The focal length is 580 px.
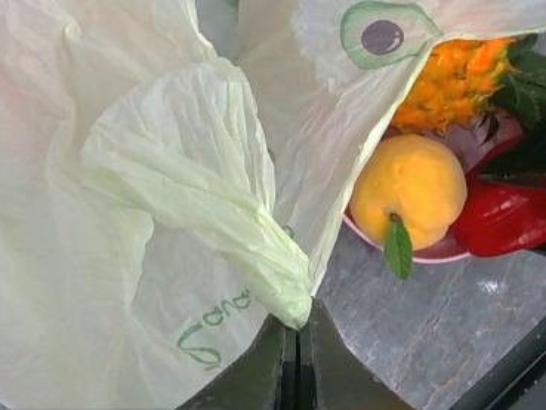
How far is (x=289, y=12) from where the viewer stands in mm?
322

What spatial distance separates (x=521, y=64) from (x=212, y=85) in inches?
12.00

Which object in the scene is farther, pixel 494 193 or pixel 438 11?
pixel 494 193

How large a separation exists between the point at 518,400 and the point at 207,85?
0.427 meters

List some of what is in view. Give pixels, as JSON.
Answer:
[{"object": "bag", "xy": [17, 104]}]

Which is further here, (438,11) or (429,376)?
(429,376)

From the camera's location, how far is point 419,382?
0.433 metres

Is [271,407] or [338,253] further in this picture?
[338,253]

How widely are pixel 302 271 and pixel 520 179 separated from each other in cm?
27.7

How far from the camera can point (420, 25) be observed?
0.307 metres

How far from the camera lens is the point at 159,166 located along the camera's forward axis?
13.7 cm

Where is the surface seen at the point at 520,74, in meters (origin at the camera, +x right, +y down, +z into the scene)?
(0.164, -0.086, 0.381)

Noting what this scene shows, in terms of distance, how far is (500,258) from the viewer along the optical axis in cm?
46.8

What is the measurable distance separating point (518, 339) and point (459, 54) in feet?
0.829

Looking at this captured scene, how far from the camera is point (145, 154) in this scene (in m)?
0.138

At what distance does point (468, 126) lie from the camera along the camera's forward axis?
409 millimetres

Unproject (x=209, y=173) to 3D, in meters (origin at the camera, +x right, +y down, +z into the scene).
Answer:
(-0.014, -0.007, 0.136)

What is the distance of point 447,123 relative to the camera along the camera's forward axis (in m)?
0.385
